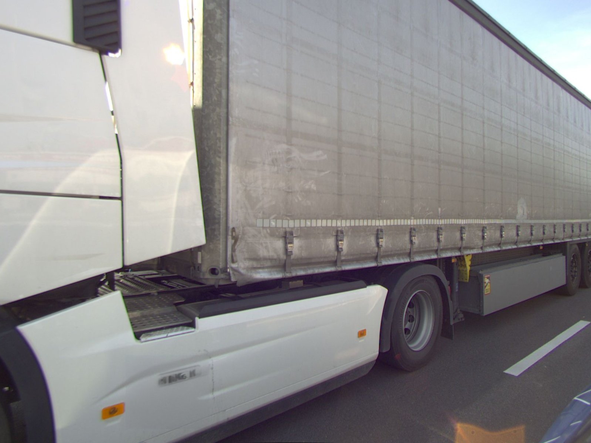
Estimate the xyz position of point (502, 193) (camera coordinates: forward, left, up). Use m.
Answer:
(4.82, -2.70, 0.35)

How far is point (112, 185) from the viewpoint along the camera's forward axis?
6.15 feet

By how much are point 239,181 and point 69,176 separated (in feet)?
3.04

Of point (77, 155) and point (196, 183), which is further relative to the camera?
point (196, 183)

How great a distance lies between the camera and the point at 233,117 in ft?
7.44

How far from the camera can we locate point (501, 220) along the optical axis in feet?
15.9

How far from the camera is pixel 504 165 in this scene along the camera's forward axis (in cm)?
491

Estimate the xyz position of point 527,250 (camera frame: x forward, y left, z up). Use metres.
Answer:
(7.02, -4.39, -0.53)

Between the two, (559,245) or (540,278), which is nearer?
(540,278)

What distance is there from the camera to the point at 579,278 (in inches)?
297

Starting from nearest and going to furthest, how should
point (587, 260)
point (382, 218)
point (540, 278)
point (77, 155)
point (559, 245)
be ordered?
point (77, 155), point (382, 218), point (540, 278), point (559, 245), point (587, 260)

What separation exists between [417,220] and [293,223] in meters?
1.56

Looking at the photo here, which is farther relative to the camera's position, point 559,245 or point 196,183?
point 559,245

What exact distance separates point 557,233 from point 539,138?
1635 millimetres

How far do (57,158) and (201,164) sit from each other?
2.70 ft

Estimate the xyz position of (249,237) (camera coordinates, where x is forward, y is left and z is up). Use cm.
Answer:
(237, 30, -10)

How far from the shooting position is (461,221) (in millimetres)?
4151

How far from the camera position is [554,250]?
714cm

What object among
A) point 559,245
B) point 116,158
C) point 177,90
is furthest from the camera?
point 559,245

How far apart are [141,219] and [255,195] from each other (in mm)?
725

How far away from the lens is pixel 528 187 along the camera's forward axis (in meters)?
5.46

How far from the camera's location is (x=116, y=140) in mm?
1872

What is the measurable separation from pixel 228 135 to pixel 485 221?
141 inches
